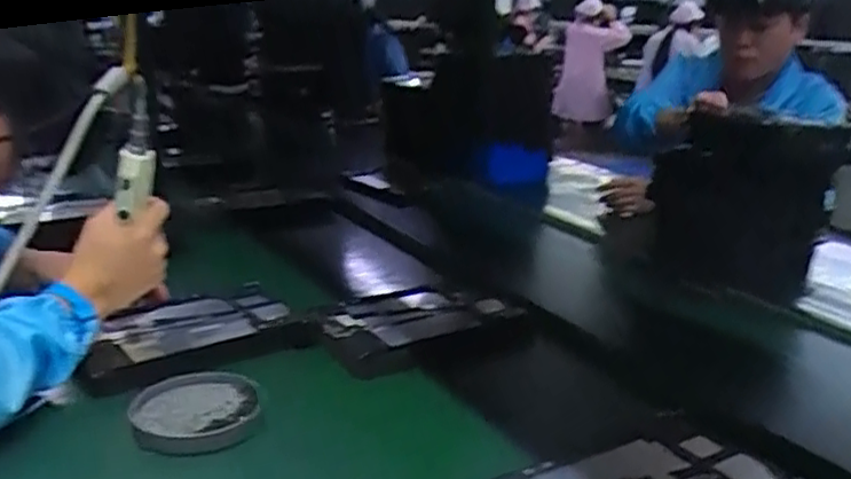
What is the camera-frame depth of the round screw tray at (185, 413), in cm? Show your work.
Edge pixels: (129, 423), (261, 405)
True span across the view: about 12.6 cm
Span in the image = sqrt((261 - 129)^2 + (423 - 405)^2) = 133 px
Focal length: about 740 px
Depth = focal length * true span / span in the image = 740 * 12.6 / 133 = 70.1 cm
